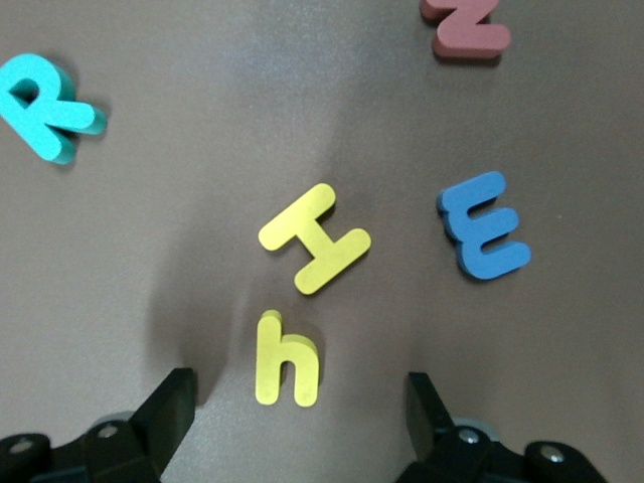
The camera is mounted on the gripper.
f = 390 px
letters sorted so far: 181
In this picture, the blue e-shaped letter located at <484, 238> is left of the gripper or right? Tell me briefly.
Right, as far as I can tell.

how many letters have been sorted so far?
181 letters have been sorted so far.

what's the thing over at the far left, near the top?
it's a turquoise letter r.

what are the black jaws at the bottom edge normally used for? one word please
gripping

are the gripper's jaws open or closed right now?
open, nothing held

